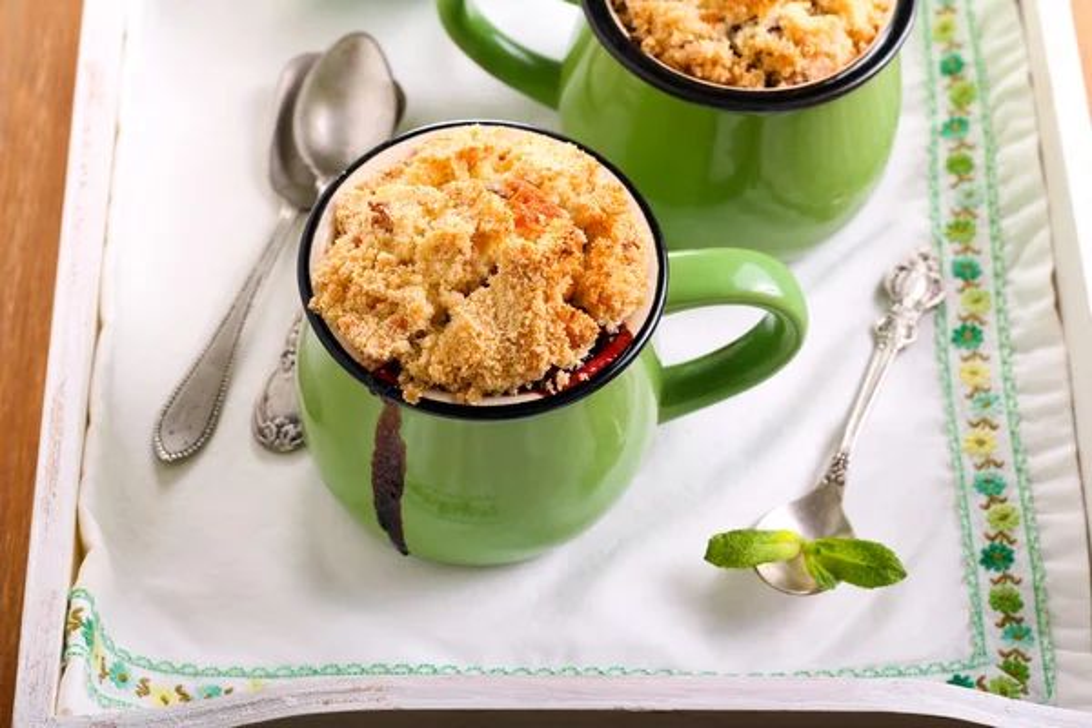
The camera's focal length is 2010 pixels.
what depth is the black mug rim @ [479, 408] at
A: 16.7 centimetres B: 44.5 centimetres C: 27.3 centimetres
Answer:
B
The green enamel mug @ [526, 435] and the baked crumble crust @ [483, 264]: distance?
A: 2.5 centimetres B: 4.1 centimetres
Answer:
B
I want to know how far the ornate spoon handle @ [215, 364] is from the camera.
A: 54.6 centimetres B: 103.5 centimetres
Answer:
A
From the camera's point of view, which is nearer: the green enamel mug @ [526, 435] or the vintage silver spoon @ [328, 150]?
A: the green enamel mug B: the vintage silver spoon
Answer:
A
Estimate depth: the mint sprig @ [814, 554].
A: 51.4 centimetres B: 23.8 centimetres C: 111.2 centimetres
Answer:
A
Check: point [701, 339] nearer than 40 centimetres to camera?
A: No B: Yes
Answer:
A
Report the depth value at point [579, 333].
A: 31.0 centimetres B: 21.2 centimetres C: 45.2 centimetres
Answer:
C
